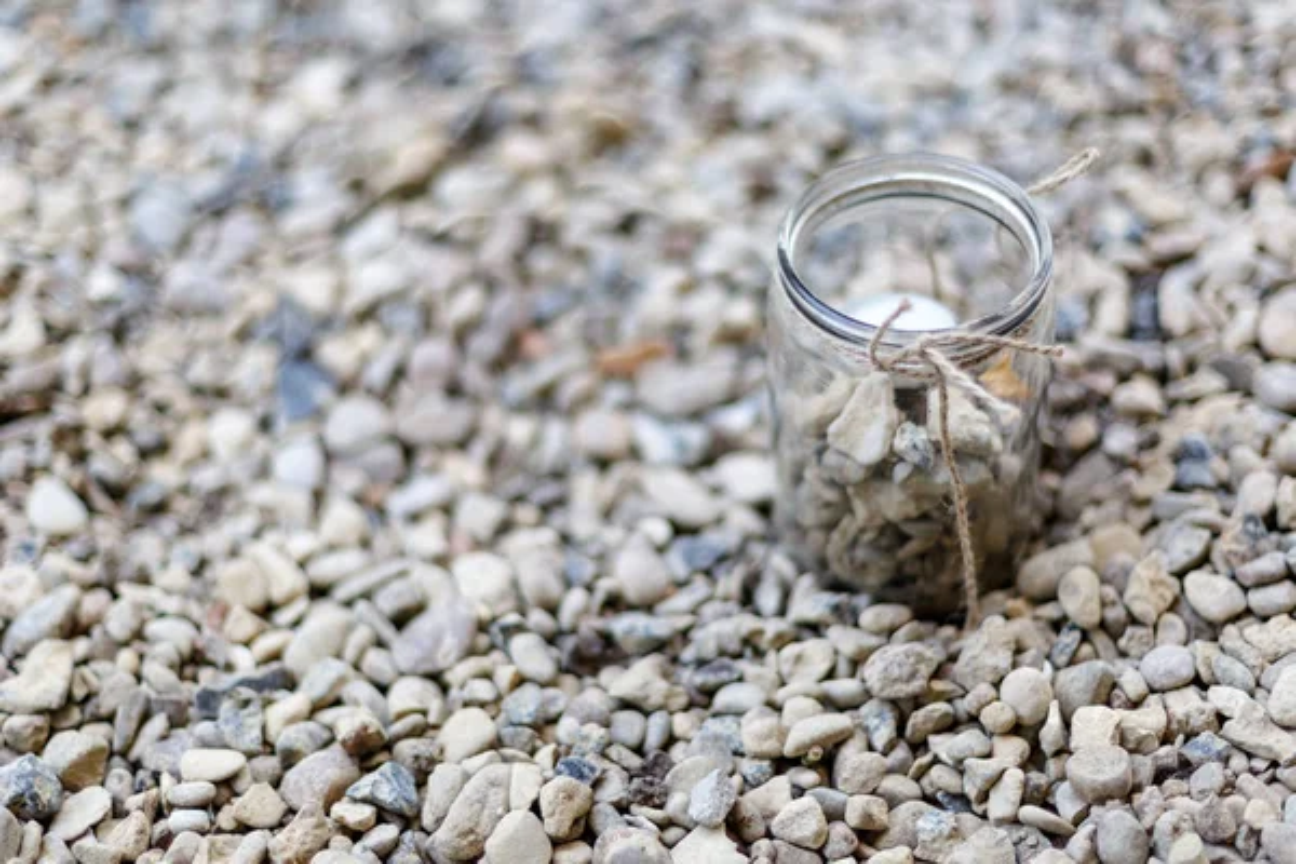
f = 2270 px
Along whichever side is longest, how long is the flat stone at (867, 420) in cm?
roughly 2.6 cm
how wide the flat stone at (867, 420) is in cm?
roughly 1.6 cm
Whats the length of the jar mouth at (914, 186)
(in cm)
roughly 8.1 cm
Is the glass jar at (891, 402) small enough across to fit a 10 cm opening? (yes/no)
yes
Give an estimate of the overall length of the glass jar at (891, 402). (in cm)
roughly 13.3 cm
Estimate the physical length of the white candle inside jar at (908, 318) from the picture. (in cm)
roughly 3.4 cm
